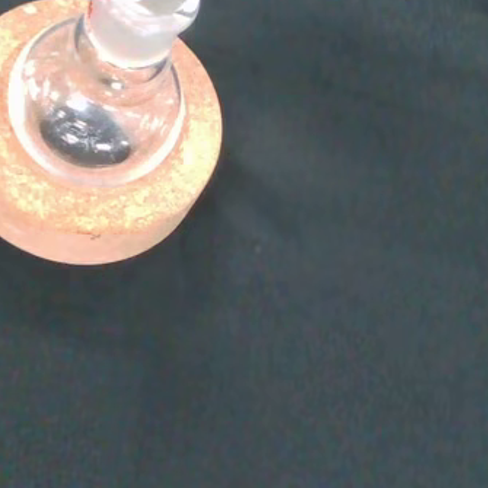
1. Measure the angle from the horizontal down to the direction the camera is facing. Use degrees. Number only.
64
